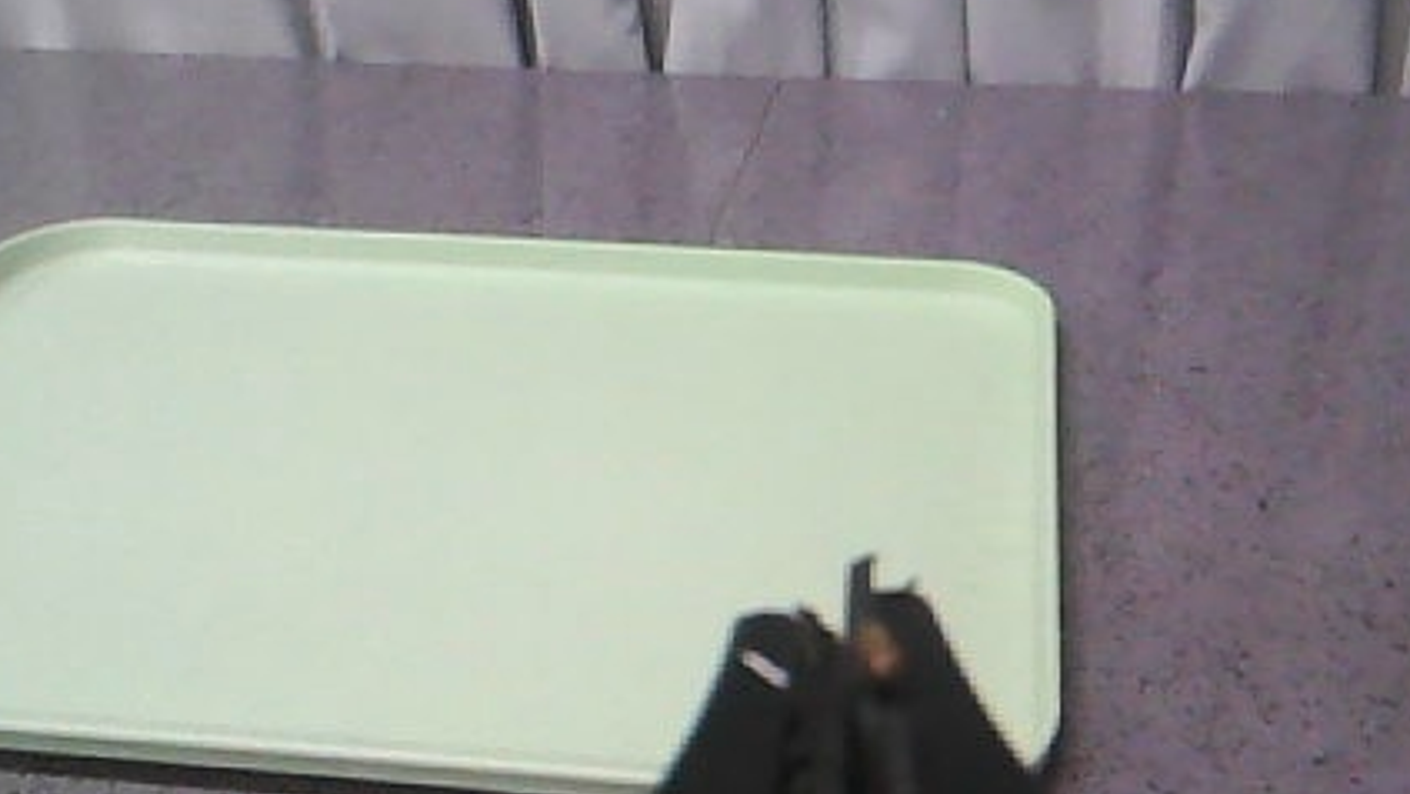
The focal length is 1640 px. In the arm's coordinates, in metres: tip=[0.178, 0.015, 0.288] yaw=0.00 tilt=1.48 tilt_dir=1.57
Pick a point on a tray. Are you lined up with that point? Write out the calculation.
Tray: at (391, 505)
Where the gripper would land if lowered straight down: below the image
Error right in the image ~ -0.129 m
Error up in the image ~ 0.294 m
Image right, in the arm's axes = (cos(yaw), sin(yaw)) = (cos(0.00), sin(0.00)) = (1.000, 0.000)
Image up, in the arm's axes = (-sin(yaw), cos(yaw)) = (0.000, 1.000)
Move = error right * image right + error up * image up = -0.129 * (1.000, 0.000) + 0.294 * (0.000, 1.000) = (-0.129, 0.294) m
Target = tip + move = (0.178, 0.015) + (-0.129, 0.294) = (0.049, 0.309) m
Length of the move = sqrt((-0.129)**2 + 0.294**2) = 0.321 m
Lined up (within 0.02 m)? 0.321 >= 0.02, so no
